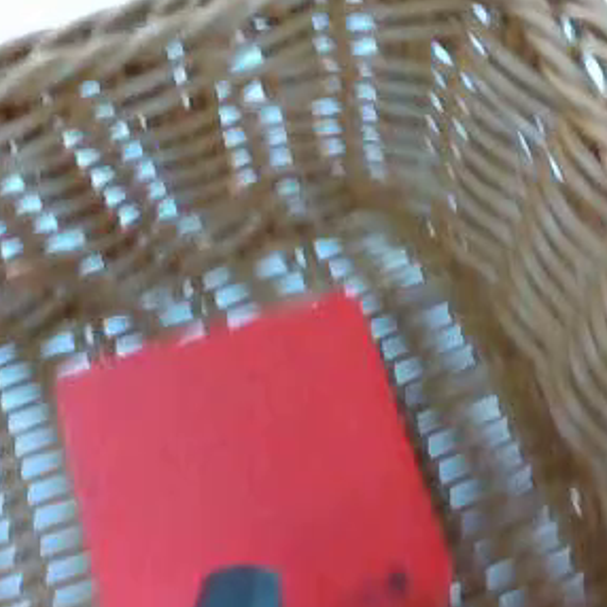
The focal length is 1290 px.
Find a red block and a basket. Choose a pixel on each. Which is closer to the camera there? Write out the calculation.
Red block: pixel (234, 446), depth ≈ 19.3 cm
Basket: pixel (395, 109), depth ≈ 25.2 cm
Compare the depths: 19.3 < 25.2
Closer to the camera: red block
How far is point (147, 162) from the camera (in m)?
0.247
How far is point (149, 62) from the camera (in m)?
0.229
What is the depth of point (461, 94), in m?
0.239
